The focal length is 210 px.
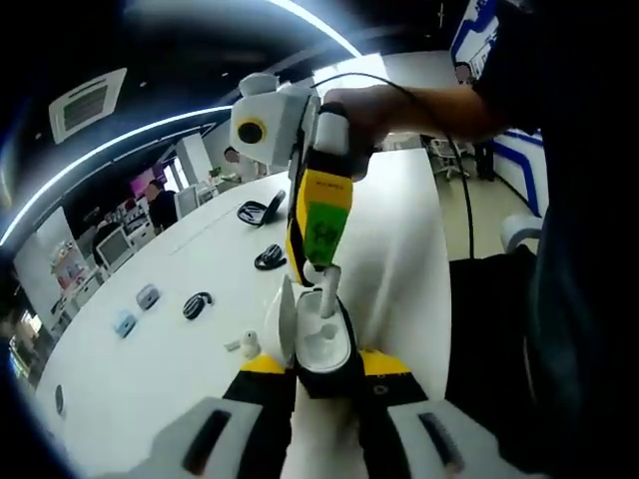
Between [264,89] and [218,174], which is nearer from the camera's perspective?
[264,89]

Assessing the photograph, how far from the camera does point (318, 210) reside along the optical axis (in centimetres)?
10.0

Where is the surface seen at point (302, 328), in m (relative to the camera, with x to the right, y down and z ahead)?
(-0.011, 0.039, 0.101)

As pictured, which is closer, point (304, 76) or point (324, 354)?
point (324, 354)

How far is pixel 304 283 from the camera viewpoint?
0.416ft

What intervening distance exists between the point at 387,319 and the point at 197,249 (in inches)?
16.19

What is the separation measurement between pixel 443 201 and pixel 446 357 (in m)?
2.173

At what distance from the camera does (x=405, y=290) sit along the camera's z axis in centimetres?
15.8

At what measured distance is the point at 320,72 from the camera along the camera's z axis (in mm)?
3449

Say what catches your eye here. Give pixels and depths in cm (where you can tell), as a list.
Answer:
- open earbud case (321, 341): 9.5 cm
- table (150, 349)
- white earbud (327, 282): 10.6 cm

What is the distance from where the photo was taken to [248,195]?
2.421 ft

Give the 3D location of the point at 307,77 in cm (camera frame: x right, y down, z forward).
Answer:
(-39.6, -399.5, 357.8)

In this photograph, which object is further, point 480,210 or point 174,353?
point 480,210

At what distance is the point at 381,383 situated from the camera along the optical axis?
2.93 inches

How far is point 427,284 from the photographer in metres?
0.155

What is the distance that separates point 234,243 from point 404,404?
14.00 inches

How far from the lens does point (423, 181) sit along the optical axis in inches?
14.11

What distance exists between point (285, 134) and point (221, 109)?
5691 mm
